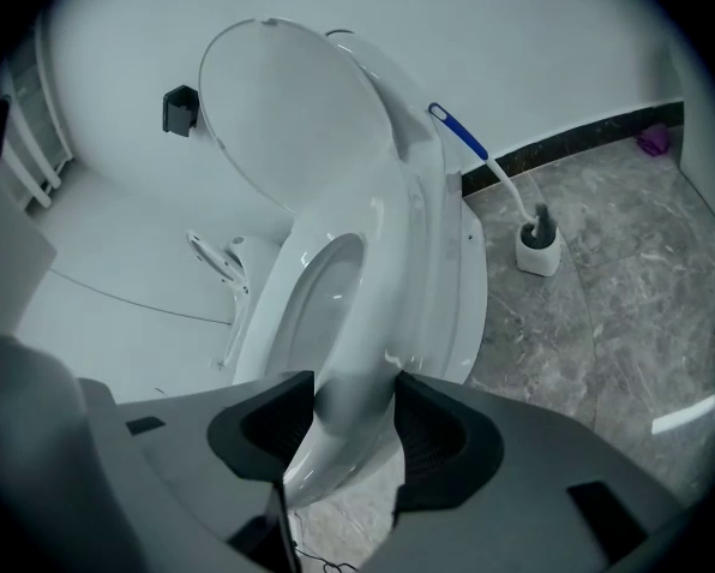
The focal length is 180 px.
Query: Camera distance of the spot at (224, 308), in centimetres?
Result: 130.1
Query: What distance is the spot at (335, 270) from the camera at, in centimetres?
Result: 37.8
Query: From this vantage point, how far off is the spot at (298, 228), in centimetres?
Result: 37.9
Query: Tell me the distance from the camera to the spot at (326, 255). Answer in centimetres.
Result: 34.1
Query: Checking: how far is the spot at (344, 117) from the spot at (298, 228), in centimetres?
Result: 23.8
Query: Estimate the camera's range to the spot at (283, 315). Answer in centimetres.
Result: 31.6
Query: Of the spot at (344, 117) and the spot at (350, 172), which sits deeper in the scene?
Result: spot at (350, 172)
